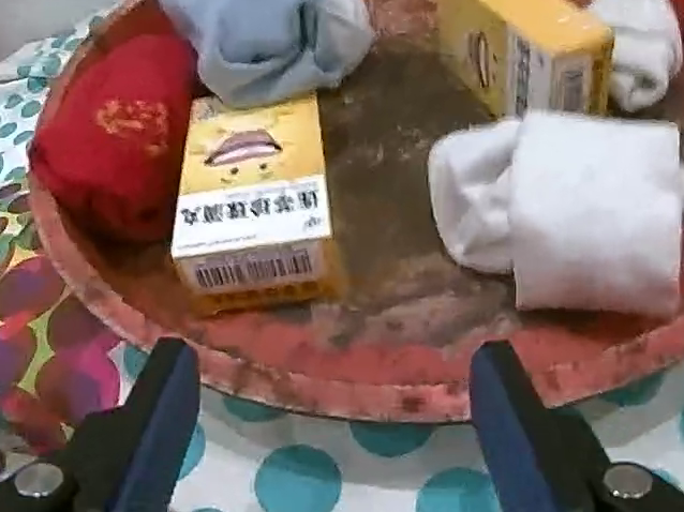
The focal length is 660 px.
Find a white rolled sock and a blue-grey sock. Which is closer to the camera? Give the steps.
White rolled sock: at (569, 212), depth ≈ 17.3 cm
Blue-grey sock: at (258, 20), depth ≈ 23.5 cm
Comparison: 17.3 < 23.5
Answer: white rolled sock
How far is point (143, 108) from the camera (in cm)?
23.7
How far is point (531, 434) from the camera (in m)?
0.087
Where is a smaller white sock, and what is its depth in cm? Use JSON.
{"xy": [644, 35], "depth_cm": 25.6}
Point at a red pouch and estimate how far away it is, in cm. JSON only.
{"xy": [119, 148], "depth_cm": 21.9}
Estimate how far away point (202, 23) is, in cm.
24.6
